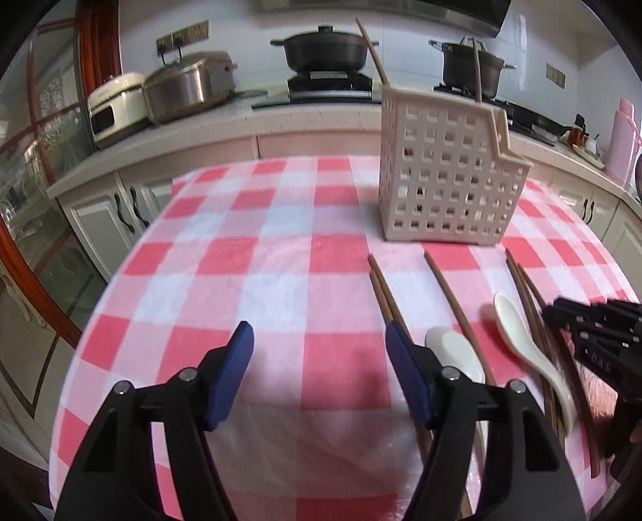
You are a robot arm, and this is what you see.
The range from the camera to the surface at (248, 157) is 435 mm.
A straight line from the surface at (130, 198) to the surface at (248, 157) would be 353 mm long.
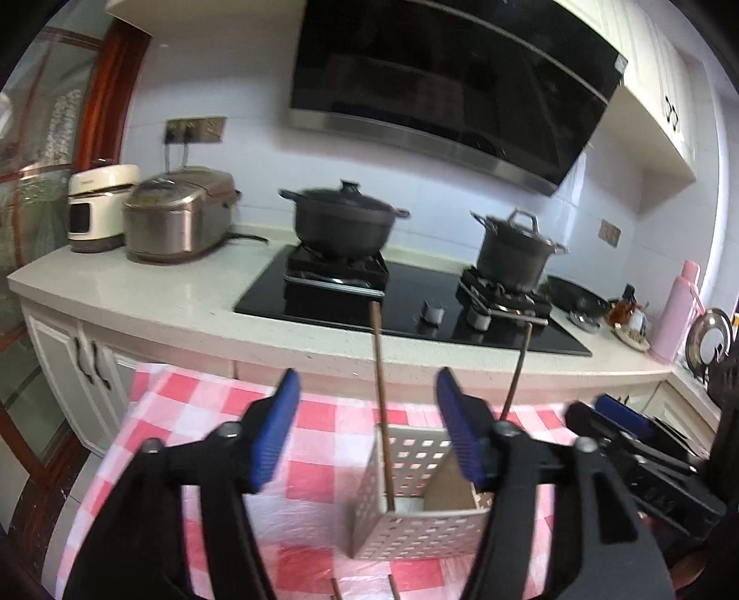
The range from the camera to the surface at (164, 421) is 294 mm.
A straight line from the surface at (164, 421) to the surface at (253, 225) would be 712 mm long.
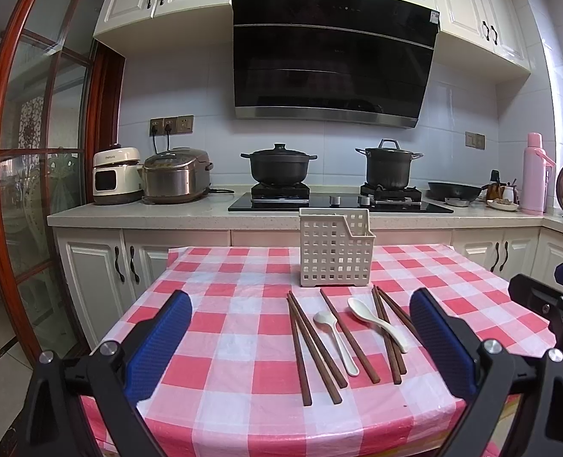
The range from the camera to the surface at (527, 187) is 811 mm.
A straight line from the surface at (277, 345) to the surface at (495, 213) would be 1027 mm long.
